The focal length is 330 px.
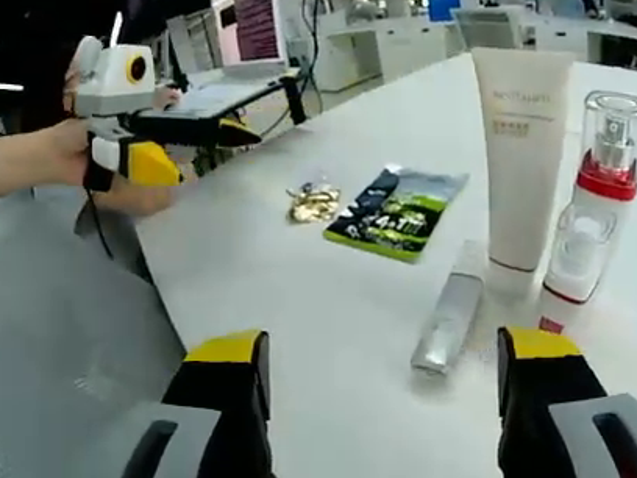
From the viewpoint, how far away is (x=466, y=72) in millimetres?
771

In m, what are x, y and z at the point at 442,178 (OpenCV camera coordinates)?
(0.155, -0.074, 0.389)

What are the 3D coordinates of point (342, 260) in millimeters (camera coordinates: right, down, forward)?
(24, 21, 334)

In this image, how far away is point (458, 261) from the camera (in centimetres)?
24.8

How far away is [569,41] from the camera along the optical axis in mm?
1424

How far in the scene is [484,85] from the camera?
0.520ft

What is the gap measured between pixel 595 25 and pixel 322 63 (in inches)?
114.99

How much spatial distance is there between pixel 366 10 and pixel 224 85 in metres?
4.07

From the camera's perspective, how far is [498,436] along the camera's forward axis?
0.519 ft

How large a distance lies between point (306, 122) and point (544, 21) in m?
2.17

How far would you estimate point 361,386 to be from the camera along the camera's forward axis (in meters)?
0.22

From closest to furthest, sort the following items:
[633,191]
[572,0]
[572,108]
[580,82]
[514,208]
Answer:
1. [633,191]
2. [514,208]
3. [572,108]
4. [580,82]
5. [572,0]

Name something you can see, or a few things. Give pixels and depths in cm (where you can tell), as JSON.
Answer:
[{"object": "laptop", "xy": [241, 46], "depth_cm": 66.0}, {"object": "gold wrapper", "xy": [308, 202], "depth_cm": 43.3}, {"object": "silver tube", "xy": [447, 321], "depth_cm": 20.9}, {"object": "green sachet", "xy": [392, 211], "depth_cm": 36.7}, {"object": "small clear-capped bottle", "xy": [570, 267]}, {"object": "white tube", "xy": [520, 163], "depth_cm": 16.7}]

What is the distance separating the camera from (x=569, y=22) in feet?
4.92

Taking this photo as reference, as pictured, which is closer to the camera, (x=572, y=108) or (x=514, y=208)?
(x=514, y=208)

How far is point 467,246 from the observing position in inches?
10.06

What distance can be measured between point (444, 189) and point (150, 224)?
0.48 metres

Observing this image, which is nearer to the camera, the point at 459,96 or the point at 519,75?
the point at 519,75
